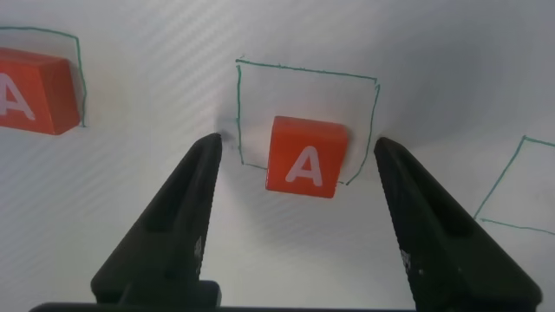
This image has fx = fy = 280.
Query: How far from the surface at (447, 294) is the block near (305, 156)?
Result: Somewhere around 2.5 in.
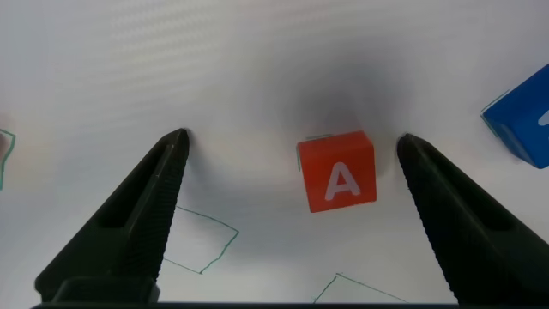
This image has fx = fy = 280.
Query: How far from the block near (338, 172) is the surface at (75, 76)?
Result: Somewhere around 4.3 in.
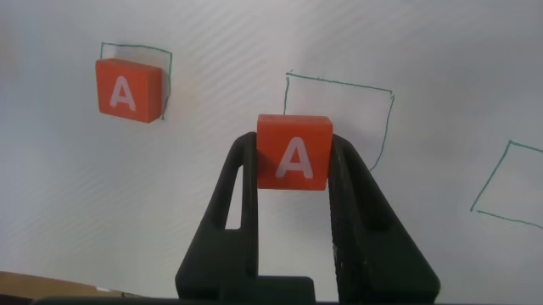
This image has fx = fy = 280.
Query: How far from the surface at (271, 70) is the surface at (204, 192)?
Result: Somewhere around 3.6 in.
